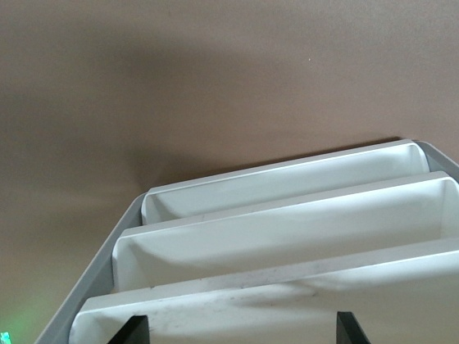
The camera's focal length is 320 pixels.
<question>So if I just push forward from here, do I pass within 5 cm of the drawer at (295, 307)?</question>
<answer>yes</answer>
